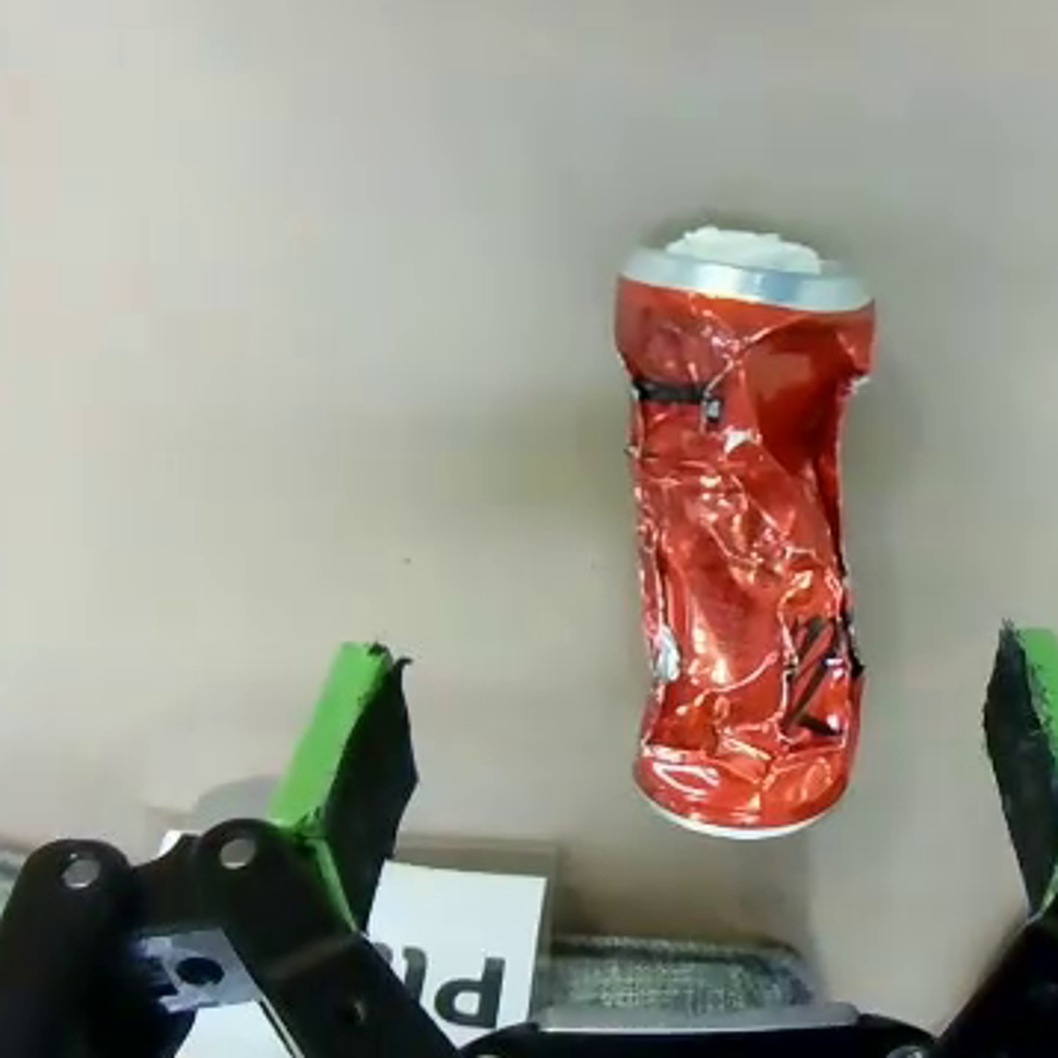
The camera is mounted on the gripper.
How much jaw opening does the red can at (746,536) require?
4.3 cm

